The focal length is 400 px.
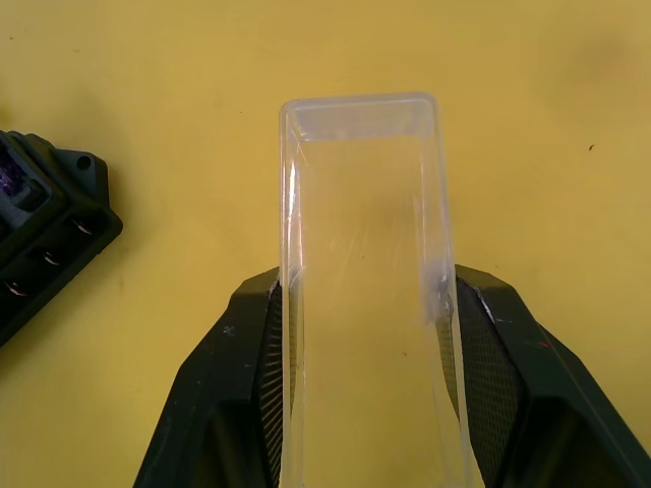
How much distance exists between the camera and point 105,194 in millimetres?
135

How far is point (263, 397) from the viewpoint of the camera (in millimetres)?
62

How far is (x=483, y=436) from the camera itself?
0.070 metres

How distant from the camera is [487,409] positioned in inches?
2.70

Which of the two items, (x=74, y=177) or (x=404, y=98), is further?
(x=74, y=177)

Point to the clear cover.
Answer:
(365, 264)

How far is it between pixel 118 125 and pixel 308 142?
0.087 metres

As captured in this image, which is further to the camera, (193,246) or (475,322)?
(193,246)

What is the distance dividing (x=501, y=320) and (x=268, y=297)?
4.2 cm

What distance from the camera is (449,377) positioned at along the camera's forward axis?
0.275ft

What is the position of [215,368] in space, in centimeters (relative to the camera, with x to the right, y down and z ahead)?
(-1.8, 2.0, 6.3)

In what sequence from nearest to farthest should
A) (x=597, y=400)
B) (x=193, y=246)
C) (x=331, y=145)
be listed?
(x=597, y=400)
(x=331, y=145)
(x=193, y=246)

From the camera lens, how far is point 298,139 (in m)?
0.108

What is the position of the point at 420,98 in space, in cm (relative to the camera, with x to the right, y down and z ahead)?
(2.3, -3.5, 9.7)

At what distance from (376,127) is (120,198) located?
9.9cm

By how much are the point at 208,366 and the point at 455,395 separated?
0.172ft

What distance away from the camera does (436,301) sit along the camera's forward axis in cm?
8.2

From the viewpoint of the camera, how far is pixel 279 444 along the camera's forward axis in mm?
72
